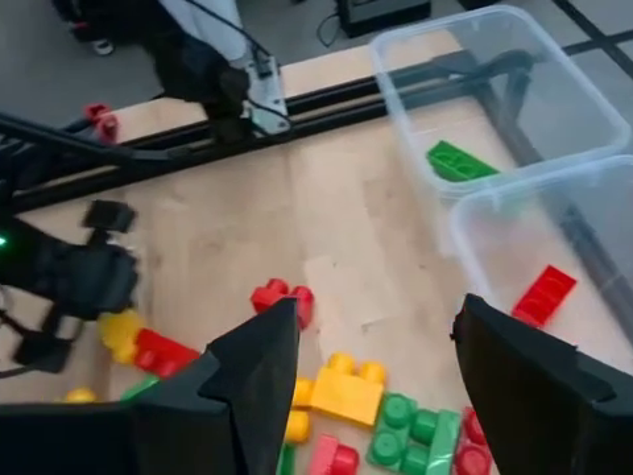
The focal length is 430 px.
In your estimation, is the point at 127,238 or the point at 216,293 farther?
the point at 127,238

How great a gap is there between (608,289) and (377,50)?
366mm

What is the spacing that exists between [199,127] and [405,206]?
348 millimetres

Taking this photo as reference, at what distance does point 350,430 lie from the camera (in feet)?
1.321

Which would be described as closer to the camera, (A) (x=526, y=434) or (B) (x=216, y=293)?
(A) (x=526, y=434)

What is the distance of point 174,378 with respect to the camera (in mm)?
65

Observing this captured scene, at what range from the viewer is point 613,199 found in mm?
371

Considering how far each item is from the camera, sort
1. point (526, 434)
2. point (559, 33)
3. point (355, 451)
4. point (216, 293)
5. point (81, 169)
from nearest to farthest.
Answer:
point (526, 434)
point (355, 451)
point (216, 293)
point (81, 169)
point (559, 33)

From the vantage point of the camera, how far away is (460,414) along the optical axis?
392 mm

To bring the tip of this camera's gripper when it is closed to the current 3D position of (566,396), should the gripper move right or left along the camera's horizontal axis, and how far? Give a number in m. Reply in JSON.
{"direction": "right", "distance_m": 0.020}

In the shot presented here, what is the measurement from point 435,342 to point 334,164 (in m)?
0.287

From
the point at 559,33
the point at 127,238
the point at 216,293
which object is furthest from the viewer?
the point at 559,33

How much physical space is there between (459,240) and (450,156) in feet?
0.722

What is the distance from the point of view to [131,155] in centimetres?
61.9

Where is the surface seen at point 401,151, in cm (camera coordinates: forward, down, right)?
(59.0, -12.1, 12.0)

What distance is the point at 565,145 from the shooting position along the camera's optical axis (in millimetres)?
451

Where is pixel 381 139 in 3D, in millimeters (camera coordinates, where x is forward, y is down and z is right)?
(611, -142, 95)

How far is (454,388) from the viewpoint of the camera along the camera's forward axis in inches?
16.00

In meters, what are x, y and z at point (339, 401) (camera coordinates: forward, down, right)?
(0.393, 0.153, 0.022)

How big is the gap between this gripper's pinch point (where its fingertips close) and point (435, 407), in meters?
0.340

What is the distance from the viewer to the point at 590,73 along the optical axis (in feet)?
6.077

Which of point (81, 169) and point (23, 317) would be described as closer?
point (23, 317)

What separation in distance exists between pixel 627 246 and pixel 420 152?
0.213 metres

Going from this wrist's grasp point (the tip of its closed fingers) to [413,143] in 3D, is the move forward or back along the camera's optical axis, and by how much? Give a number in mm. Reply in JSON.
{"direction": "forward", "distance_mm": 294}

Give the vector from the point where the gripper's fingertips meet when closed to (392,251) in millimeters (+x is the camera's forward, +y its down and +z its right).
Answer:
(396, -2, 74)

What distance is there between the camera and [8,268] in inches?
14.02

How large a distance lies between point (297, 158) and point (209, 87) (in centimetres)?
15.4
